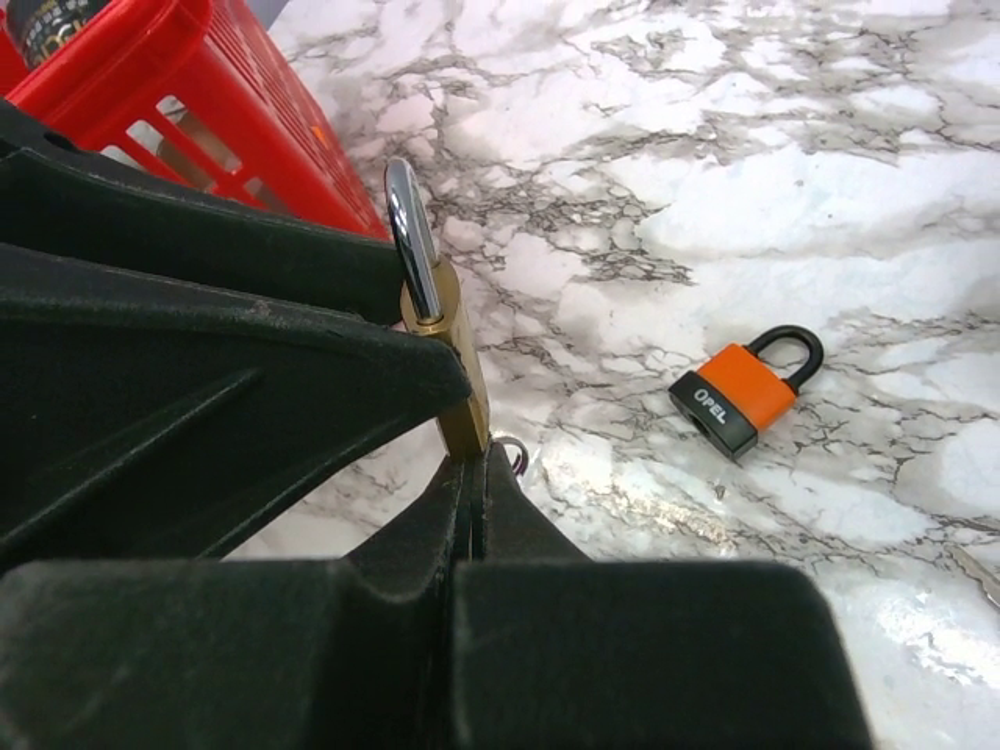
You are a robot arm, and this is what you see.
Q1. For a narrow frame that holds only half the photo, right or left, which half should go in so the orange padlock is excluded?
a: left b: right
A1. a: left

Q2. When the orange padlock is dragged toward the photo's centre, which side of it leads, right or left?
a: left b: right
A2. a: left

